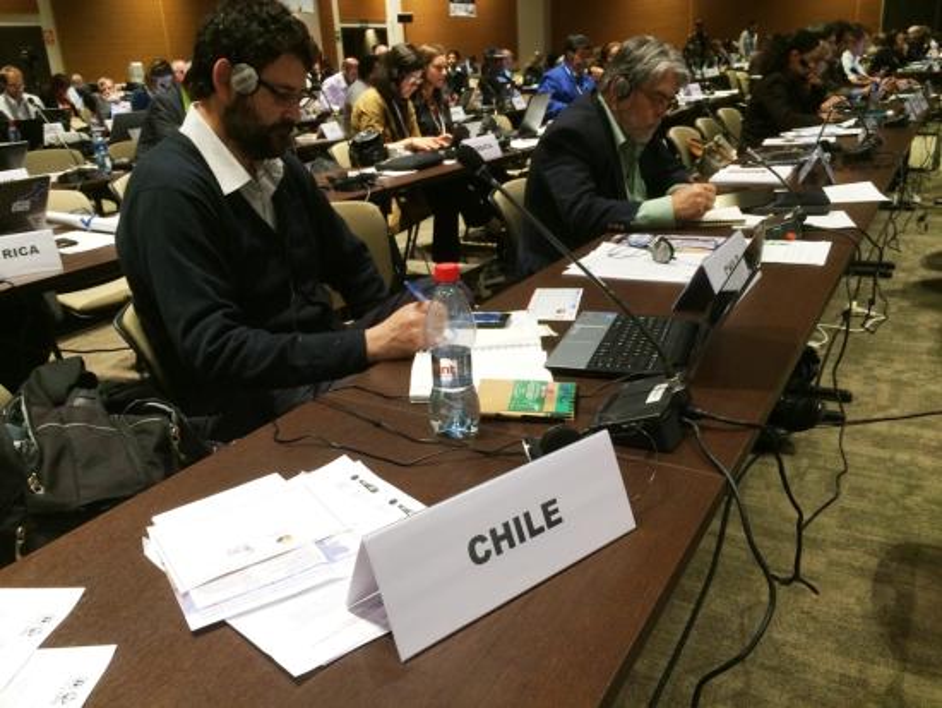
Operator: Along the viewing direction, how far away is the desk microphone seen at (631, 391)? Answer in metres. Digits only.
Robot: 1.56
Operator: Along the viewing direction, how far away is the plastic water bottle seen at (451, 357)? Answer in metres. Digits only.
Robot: 1.54
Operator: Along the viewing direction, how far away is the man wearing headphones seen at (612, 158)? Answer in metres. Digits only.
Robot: 2.56
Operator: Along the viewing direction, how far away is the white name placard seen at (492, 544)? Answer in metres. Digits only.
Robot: 1.25
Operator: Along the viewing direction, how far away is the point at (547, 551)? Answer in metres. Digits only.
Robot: 1.28
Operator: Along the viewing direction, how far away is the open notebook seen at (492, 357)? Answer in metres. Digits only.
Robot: 1.75
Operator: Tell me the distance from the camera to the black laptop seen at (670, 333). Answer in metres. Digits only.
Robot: 1.72
